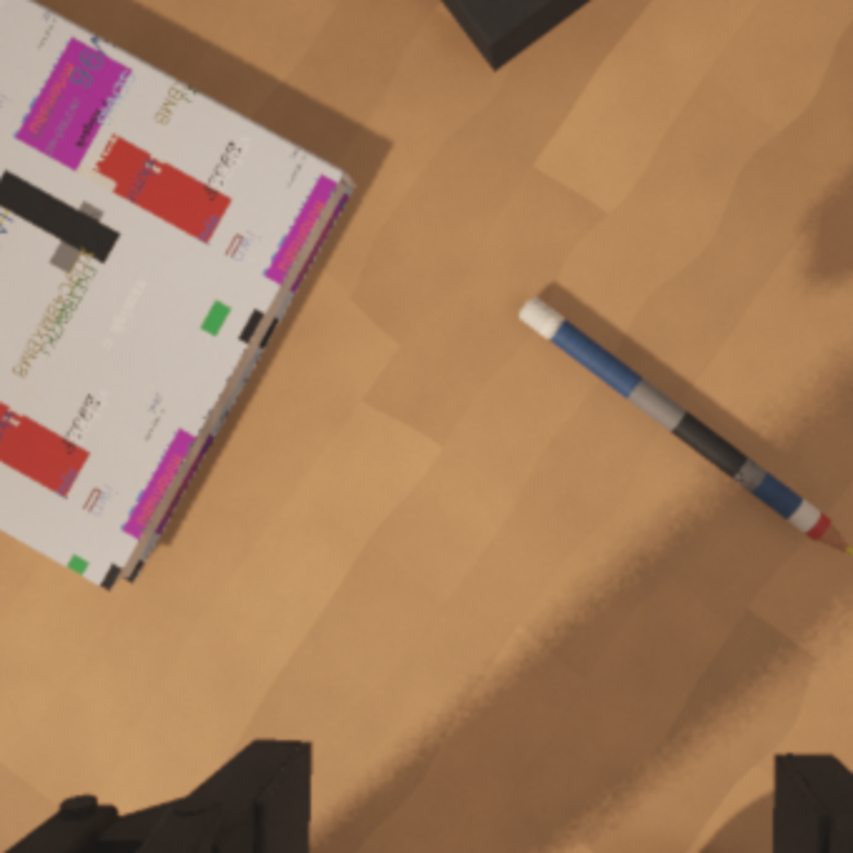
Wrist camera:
Moving straight along its axis, the tool tip reaches the level of the book after 4.6 inches.
In camera coordinates, the pen at column 681, row 425 has a depth of 10.5 inches.
Depth aside, aligning with the book needs a move of 6.6 inches left and 4.7 inches up.
The lateral and vertical move bringing the gripper in line with the pen at column 681, row 425 is 1.7 inches right and 2.6 inches up.
The distance between the camera and the point at column 819, row 513 comes out to 10.5 inches.
The vertical component of the point at column 819, row 513's offset from the gripper axis, in the wrist image, is 1.5 inches up.
Aiming the tool tip at the point at column 530, row 518 without moving forward requires 0.2 inches left and 1.4 inches up.
